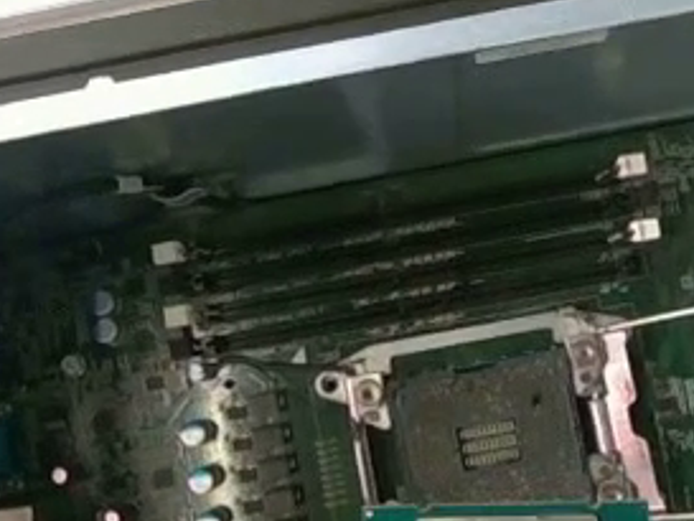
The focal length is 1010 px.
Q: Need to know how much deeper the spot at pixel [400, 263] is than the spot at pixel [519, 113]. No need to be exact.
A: Estimated 44 mm.
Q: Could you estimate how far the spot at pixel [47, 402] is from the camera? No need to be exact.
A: Roughly 339 mm.
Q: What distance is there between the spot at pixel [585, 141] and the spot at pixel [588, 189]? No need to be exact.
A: That's roughly 17 mm.
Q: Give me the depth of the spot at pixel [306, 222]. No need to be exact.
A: I'd estimate 333 mm.
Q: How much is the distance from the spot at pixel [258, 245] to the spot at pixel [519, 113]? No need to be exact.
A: Roughly 99 mm.
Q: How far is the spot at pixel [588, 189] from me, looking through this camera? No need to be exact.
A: Roughly 320 mm from the viewpoint.
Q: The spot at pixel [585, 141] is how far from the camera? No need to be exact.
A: Looks like 324 mm.
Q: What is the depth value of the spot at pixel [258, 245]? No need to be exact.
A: The camera is 334 mm from the spot at pixel [258, 245].
